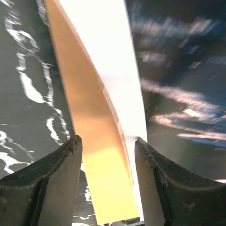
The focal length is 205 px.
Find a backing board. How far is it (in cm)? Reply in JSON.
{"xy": [103, 179], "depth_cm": 20.7}
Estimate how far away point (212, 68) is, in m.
0.152
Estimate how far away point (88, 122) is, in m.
0.166
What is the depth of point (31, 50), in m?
0.127
